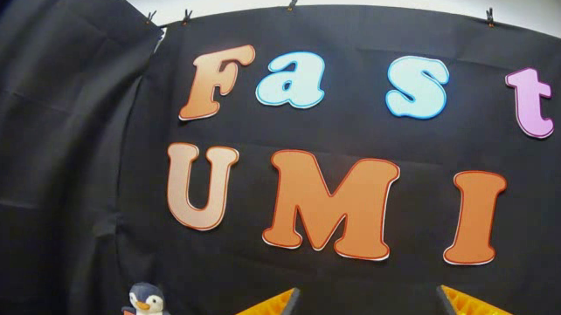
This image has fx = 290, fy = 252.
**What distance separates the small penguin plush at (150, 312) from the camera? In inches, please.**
About 23.8 in.

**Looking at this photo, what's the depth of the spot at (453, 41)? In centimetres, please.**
79.5 cm or so.

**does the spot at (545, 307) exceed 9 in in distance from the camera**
Yes

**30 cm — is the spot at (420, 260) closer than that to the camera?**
No

